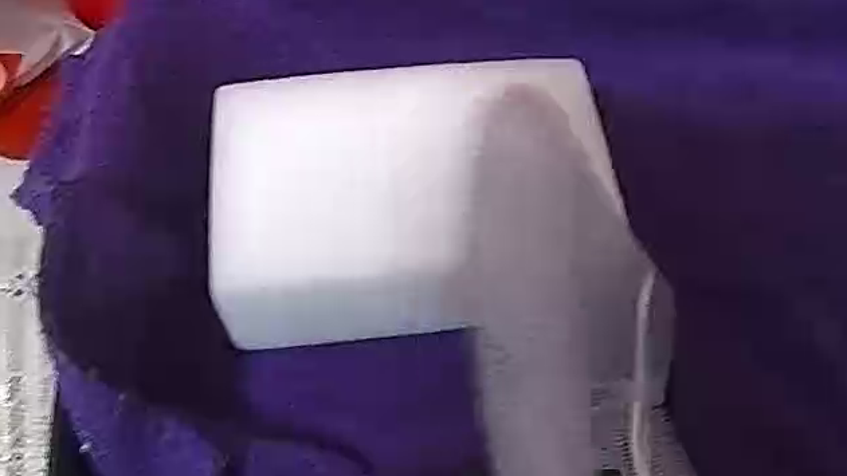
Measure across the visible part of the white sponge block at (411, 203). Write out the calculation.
Real size ~ 5.5 cm
Edge pixels: (398, 68), (424, 331)
Size in pixels = sqrt((424 - 398)**2 + (331 - 68)**2) = 264 px
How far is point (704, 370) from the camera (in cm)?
17.9
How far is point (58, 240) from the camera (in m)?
0.125
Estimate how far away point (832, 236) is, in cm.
20.4
